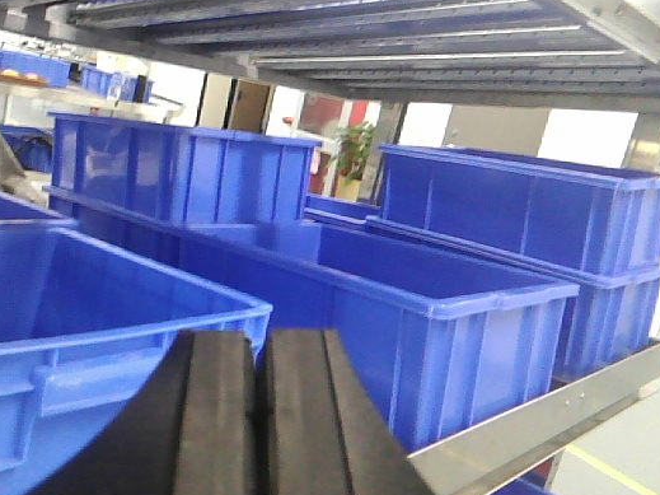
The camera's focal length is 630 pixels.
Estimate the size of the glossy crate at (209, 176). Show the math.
True span ~ 48.0 cm
Opposite edges: (55, 160), (307, 187)
Span in the image = sqrt((307 - 55)**2 + (187 - 160)**2) = 253 px
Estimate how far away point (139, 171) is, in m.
1.016
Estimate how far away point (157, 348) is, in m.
0.428
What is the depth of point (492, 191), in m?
1.040
